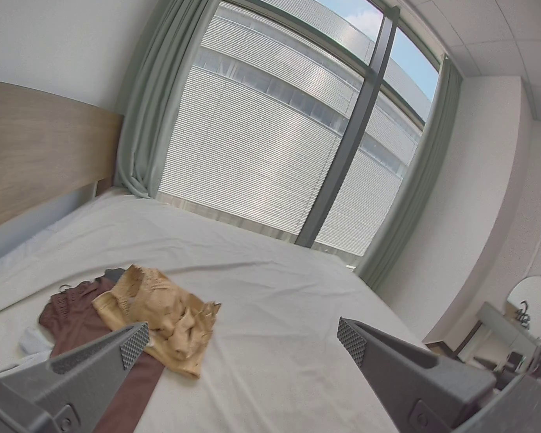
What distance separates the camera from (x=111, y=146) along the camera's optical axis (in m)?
0.936

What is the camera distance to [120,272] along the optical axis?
1.568ft

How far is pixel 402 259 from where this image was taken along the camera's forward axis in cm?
200.4

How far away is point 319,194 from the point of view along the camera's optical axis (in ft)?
5.814

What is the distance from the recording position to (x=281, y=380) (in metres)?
0.461

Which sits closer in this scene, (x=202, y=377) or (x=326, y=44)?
(x=202, y=377)

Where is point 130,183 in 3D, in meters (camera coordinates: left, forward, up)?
(0.878, 1.080, 0.216)

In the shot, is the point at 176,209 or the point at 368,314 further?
the point at 176,209

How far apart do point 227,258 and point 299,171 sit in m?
1.002

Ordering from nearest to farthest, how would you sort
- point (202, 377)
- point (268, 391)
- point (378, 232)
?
point (202, 377), point (268, 391), point (378, 232)

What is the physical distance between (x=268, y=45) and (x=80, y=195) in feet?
5.258

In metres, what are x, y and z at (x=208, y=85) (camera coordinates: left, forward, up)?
(0.393, 1.193, 0.899)

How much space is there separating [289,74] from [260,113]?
395 millimetres

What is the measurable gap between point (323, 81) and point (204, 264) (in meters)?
1.614

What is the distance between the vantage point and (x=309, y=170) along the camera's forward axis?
5.503 ft

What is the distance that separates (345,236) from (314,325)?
50.83 inches

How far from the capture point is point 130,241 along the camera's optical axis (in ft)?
2.289

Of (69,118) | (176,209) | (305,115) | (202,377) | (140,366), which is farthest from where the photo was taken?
(305,115)

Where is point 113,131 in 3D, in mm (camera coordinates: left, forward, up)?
(893, 905, 510)

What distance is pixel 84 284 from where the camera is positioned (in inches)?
14.48

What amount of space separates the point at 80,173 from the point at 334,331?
1.355m

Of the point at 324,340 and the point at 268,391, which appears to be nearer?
the point at 268,391

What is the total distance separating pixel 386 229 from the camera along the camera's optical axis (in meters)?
1.869
